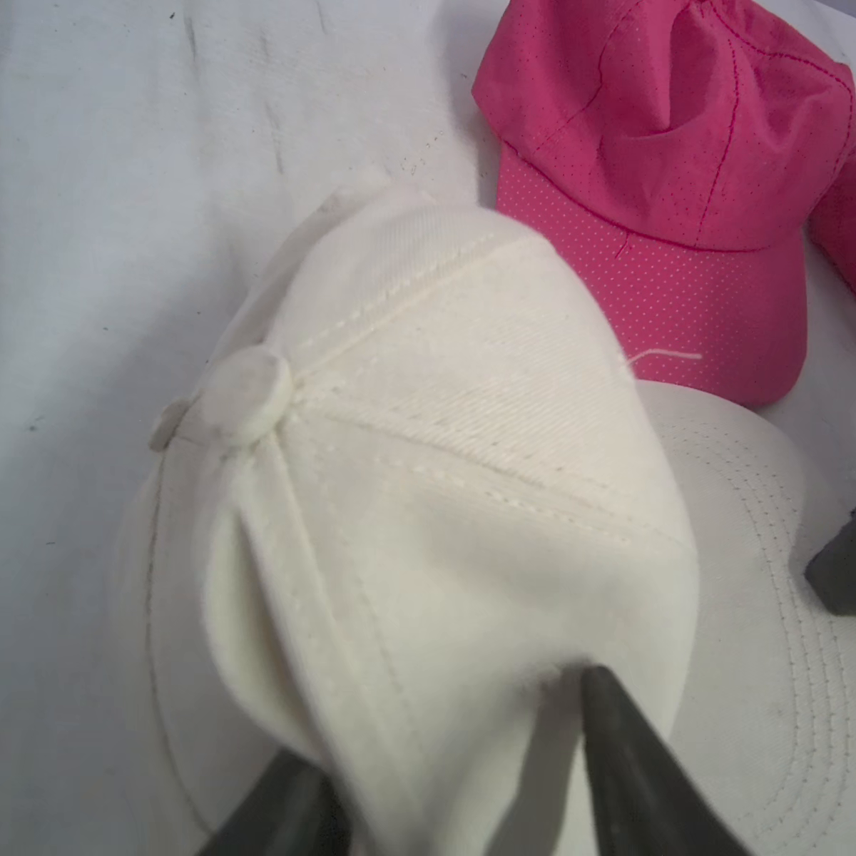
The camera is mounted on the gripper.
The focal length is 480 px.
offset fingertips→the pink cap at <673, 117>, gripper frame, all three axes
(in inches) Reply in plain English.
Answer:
To touch the pink cap at <673, 117>, the robot must shift its gripper 3.6in right, 4.2in up and 8.0in forward.
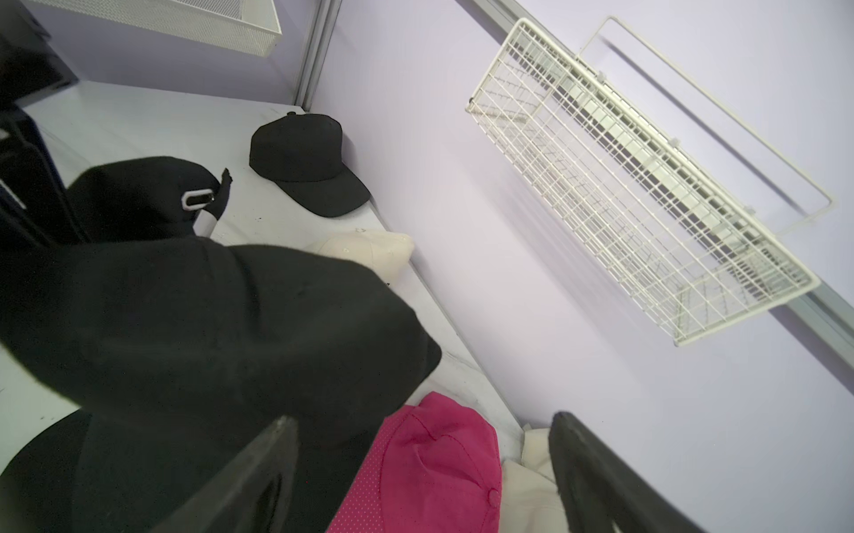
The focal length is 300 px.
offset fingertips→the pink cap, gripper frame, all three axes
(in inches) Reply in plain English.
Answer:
To touch the pink cap, the robot must shift its gripper 0.2in right, 10.1in down and 5.1in forward.
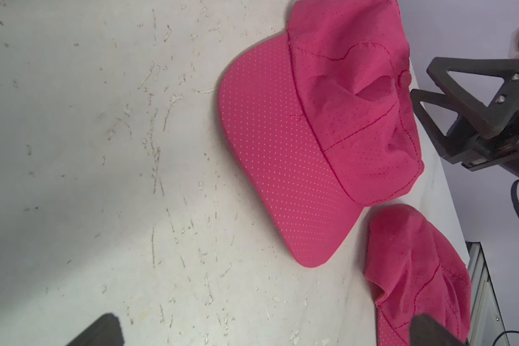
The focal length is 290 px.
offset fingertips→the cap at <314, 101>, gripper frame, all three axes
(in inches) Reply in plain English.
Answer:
To touch the cap at <314, 101>, the robot must shift its gripper 1.5in right, 0.9in up and 6.8in forward.
